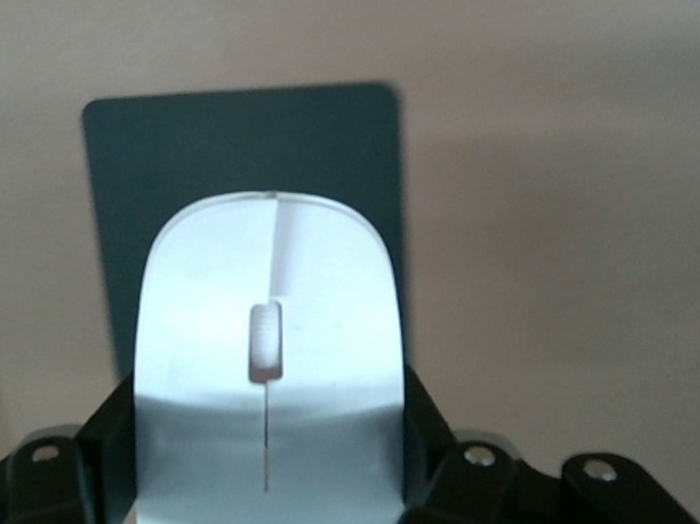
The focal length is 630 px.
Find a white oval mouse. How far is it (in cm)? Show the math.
Location: (270, 336)
Edge pixels: (135, 374), (401, 374)
Apparent size = 401 - 135 = 266 px
Physical size ~ 5.4 cm
Distance = focal length * physical size / apparent size = 630 * 5.4 / 266 = 12.8 cm
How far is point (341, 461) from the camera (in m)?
0.128
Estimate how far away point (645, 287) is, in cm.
31.1
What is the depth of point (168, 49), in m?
0.316
